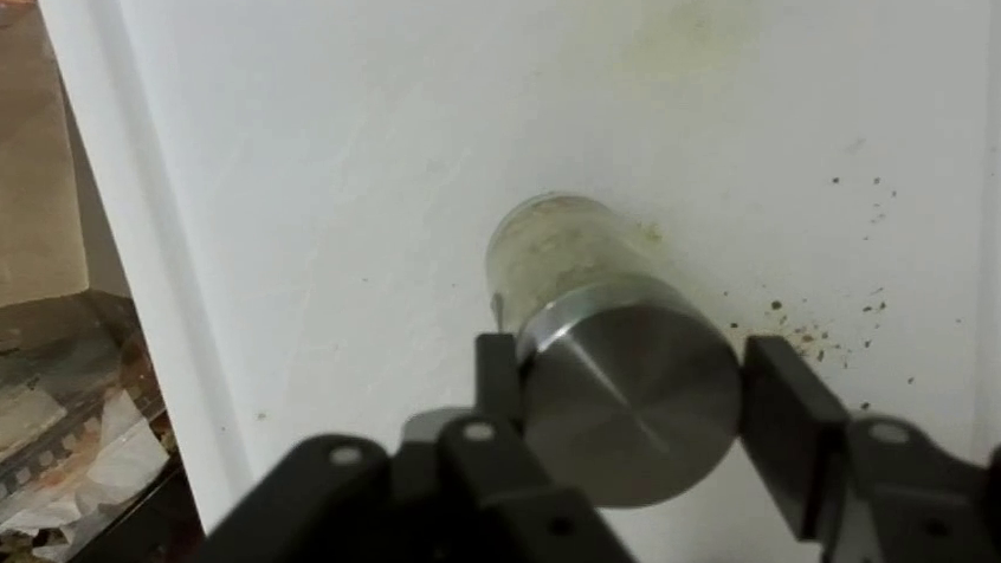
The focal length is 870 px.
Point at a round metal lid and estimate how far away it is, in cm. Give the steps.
Position in the image: (632, 377)
Edge pixels: (632, 305), (632, 506)
Size in pixels = 506 - 305 = 201 px
Actual size ≈ 3.9 cm
Distance from the camera = focal length × actual size / size in pixels = 870 × 3.9 / 201 = 16.9 cm
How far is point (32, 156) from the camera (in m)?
0.459
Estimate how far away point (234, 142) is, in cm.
24.8
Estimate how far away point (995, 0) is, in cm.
25.2
